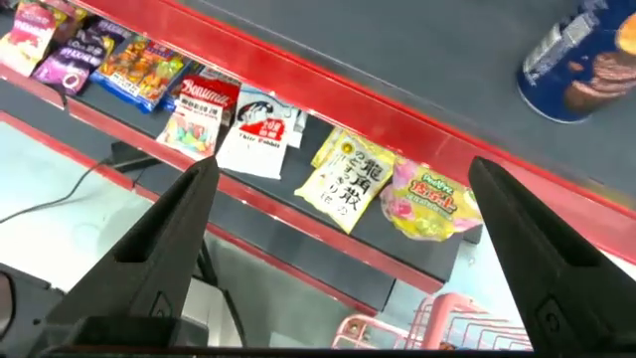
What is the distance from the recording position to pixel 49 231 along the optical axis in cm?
109.1

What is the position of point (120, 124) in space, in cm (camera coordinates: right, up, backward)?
(-40.8, 11.5, -68.1)

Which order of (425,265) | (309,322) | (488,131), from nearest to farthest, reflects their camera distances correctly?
(488,131), (425,265), (309,322)

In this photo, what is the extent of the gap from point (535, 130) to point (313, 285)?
0.86m

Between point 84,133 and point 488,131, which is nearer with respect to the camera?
point 488,131

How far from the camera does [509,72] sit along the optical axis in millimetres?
259

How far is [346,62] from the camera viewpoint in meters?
0.25

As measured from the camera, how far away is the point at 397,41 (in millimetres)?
261

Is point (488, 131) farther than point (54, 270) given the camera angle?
No

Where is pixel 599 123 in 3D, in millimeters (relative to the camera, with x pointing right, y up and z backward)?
(213, 42, -244)

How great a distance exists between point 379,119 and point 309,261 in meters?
0.78

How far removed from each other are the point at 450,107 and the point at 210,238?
0.99 meters

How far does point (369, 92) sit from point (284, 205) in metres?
0.43

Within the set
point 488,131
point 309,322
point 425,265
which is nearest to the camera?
point 488,131

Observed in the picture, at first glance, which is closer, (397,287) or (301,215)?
(301,215)

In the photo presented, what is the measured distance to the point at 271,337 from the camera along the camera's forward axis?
99.5cm

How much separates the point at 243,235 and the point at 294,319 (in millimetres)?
306

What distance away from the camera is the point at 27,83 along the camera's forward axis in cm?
72.8

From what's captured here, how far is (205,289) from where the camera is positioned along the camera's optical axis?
86.8cm

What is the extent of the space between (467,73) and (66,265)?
128.0 centimetres

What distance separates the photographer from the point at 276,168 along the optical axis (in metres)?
0.65

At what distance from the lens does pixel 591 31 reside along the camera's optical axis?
191 mm

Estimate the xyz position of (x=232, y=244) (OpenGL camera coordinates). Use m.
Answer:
(-0.265, -0.204, -1.032)
